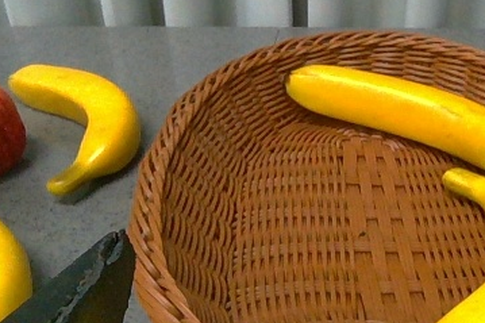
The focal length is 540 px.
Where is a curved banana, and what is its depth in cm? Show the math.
Position in the image: (432, 116)
Edge pixels: (405, 136), (423, 85)
Size in pixels = √((423 - 405)² + (136 - 85)²) = 54 px
Actual size ≈ 3.8 cm
Distance = focal length × actual size / size in pixels = 540 × 3.8 / 54 = 38.0 cm
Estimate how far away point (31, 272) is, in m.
0.303
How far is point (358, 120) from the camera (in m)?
0.389
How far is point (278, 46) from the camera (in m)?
0.413
